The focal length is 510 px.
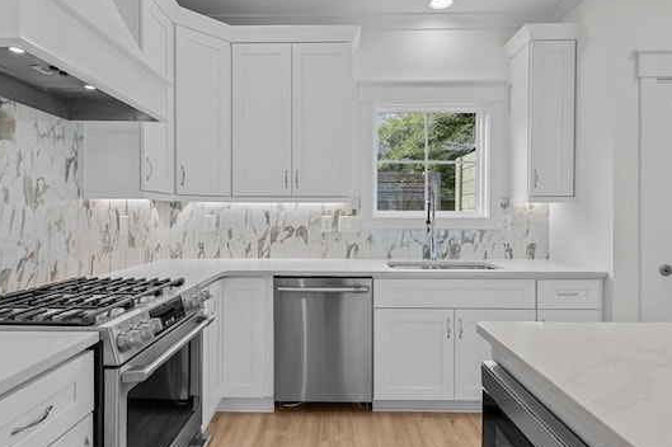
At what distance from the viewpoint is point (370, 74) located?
3.81 m

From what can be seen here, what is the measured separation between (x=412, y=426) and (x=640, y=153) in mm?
2087

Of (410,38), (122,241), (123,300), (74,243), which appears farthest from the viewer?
(410,38)

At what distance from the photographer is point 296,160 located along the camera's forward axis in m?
3.46

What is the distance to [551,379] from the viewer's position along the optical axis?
0.96 m

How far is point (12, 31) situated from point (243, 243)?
2.52 meters

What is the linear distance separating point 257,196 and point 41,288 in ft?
5.19

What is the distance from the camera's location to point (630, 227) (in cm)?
302

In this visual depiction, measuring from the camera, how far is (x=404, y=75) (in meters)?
3.81

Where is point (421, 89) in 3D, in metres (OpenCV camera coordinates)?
(0.63, -0.99, 3.81)

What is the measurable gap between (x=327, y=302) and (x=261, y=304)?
40 cm

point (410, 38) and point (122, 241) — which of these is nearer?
point (122, 241)

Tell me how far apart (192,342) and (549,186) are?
249 cm

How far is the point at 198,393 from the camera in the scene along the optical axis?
7.78 feet

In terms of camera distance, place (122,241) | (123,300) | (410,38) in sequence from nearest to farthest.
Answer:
(123,300)
(122,241)
(410,38)

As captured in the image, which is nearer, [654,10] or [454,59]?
[654,10]

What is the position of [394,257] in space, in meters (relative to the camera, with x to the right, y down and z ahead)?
(0.43, 0.25, 3.82)

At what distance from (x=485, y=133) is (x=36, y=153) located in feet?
9.68

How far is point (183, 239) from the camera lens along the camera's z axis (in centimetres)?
374

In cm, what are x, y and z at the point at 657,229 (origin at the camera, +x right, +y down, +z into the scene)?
(188, 3, 302)

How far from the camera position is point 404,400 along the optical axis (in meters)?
3.21

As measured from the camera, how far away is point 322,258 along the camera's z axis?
3797 mm

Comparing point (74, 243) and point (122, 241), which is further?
point (122, 241)
